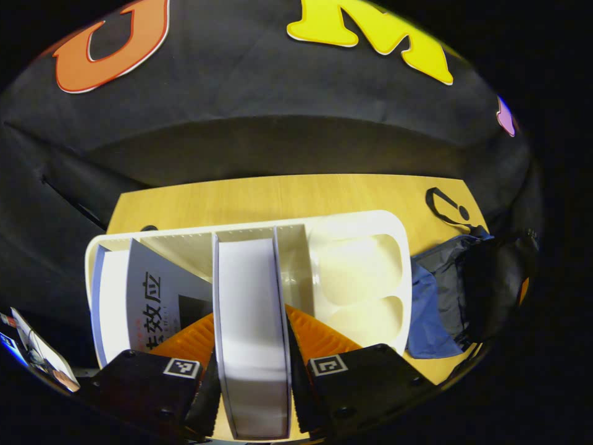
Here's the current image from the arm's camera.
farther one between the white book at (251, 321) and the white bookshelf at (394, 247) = The white bookshelf.
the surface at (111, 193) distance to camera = 37 centimeters.
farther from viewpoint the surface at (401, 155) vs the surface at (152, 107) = The surface at (401, 155).
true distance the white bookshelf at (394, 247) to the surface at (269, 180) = 32 centimeters.
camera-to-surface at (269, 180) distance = 43 centimeters.
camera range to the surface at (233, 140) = 32 centimeters.
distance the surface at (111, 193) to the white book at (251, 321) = 59 centimeters.
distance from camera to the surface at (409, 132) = 33 centimeters.
